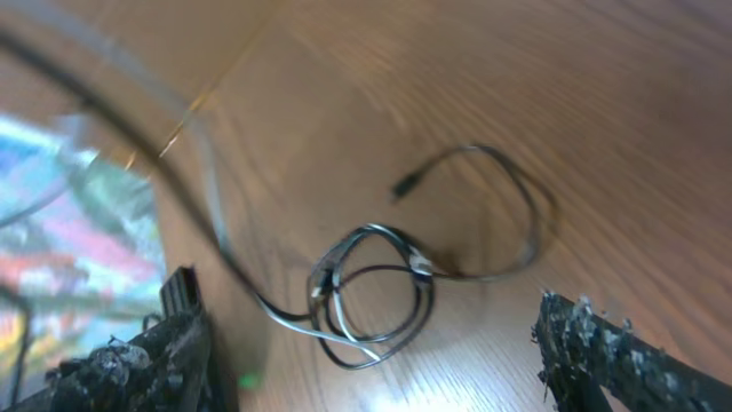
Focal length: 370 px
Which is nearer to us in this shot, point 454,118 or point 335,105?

point 454,118

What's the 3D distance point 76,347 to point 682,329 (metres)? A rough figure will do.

about 1.39 m

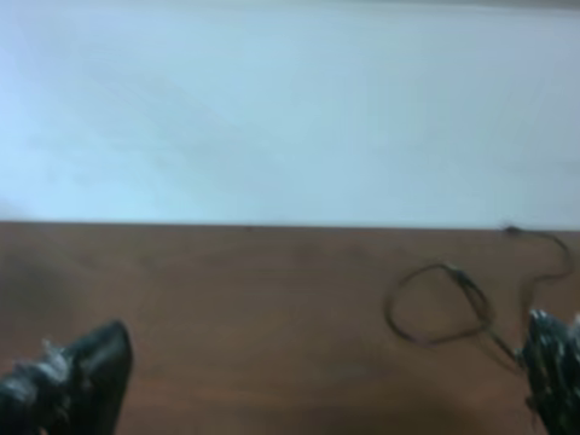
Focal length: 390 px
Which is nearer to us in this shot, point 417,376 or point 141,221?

point 417,376

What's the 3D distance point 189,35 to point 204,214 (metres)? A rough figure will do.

about 0.29 m

